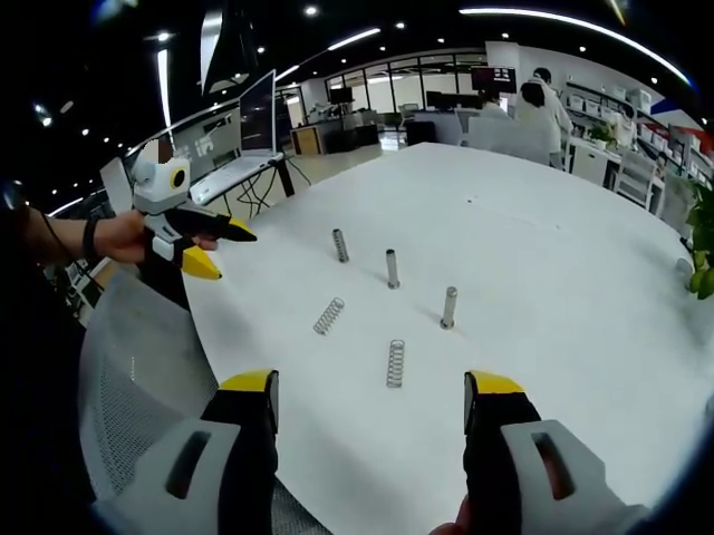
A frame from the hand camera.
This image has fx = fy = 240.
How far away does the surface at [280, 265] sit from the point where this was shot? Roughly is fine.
Looking through the camera, the surface at [280, 265] is about 41 cm away.

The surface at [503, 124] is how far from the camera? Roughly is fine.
The z-distance from the camera to the surface at [503, 124] is 87 cm.

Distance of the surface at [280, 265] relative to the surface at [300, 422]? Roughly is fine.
A straight line from the surface at [300, 422] to the surface at [280, 265] would be 29 cm long.

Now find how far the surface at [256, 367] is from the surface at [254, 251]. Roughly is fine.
The estimated distance from the surface at [256, 367] to the surface at [254, 251] is 29 cm.

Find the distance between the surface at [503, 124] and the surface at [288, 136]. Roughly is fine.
Straight-line distance, the surface at [503, 124] to the surface at [288, 136]: 534 cm.

